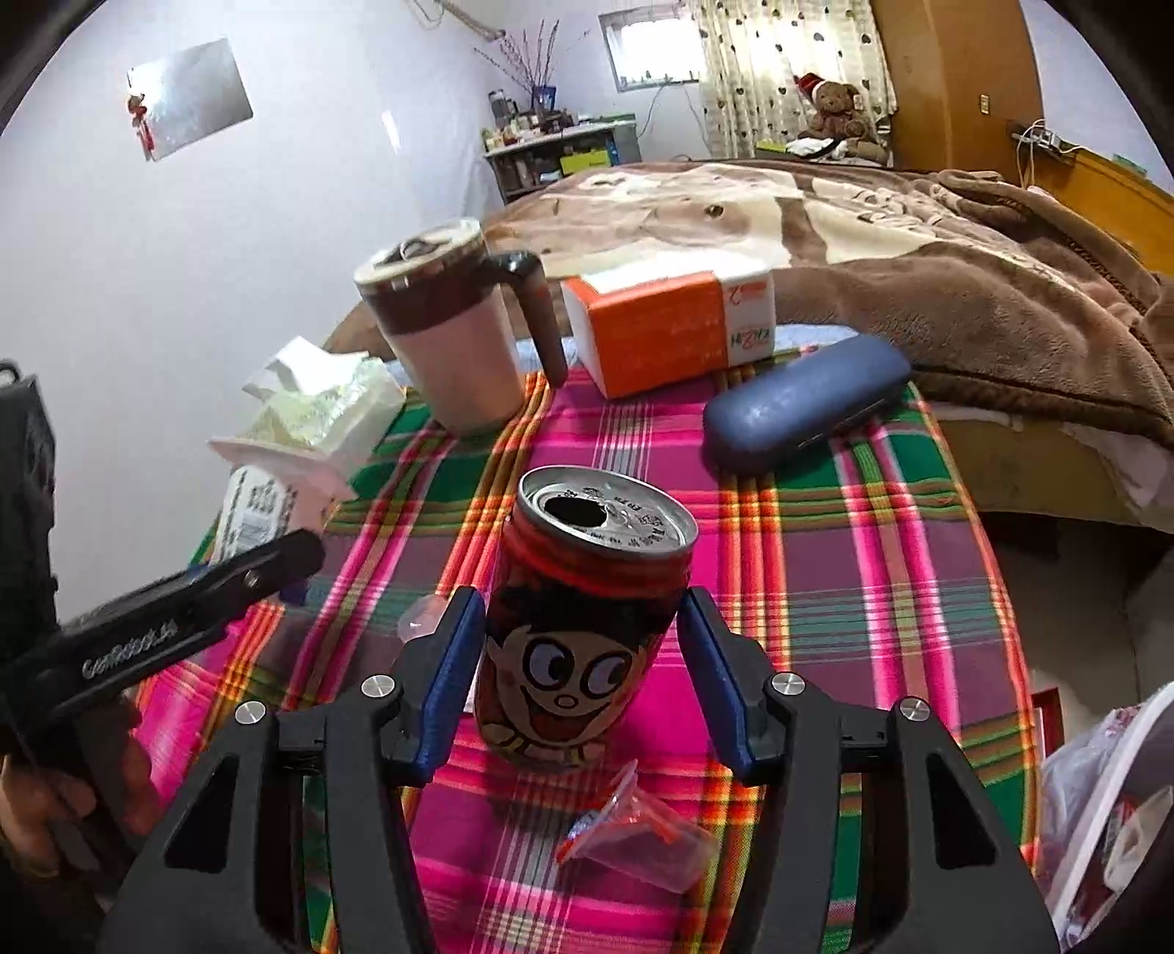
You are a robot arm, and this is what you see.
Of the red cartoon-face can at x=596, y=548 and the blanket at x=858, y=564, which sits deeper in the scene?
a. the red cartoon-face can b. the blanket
b
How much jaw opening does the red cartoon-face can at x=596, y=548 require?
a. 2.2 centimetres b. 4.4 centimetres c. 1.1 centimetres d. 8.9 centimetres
b
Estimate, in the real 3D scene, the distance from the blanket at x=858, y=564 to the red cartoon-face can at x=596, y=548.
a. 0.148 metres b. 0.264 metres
a
